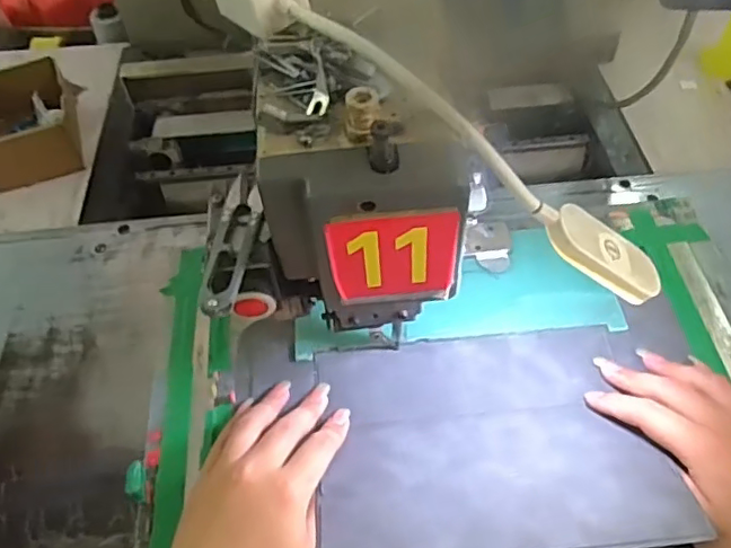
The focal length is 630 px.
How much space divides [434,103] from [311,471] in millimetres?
243

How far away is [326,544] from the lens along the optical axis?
1.268ft

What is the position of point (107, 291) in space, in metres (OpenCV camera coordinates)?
(-0.227, 0.015, 0.558)

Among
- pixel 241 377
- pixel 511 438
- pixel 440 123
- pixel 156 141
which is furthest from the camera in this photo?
pixel 156 141

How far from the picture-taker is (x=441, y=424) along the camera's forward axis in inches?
18.30

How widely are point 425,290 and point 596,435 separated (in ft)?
0.58

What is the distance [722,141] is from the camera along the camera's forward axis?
631 mm

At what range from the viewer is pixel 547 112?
686 millimetres

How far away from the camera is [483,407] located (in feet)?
1.56

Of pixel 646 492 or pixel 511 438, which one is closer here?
pixel 646 492

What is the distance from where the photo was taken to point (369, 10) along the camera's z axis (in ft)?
1.23

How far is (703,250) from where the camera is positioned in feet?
1.81

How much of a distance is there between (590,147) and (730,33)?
7.97 inches

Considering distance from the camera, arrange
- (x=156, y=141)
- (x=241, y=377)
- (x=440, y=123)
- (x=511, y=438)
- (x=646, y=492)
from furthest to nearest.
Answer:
(x=156, y=141), (x=241, y=377), (x=511, y=438), (x=646, y=492), (x=440, y=123)

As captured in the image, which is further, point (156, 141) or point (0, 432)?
point (156, 141)

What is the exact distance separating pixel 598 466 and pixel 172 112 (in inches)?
22.86

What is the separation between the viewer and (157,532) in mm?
436

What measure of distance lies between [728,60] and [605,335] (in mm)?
399

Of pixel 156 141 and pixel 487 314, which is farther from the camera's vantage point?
pixel 156 141

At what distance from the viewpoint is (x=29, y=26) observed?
89.7 cm

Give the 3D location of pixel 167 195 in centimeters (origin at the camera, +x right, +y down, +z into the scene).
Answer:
(-21.0, -8.3, 66.8)

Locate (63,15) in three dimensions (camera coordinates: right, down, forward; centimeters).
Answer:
(-44.7, -38.4, 92.3)

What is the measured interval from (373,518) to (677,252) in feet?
1.14
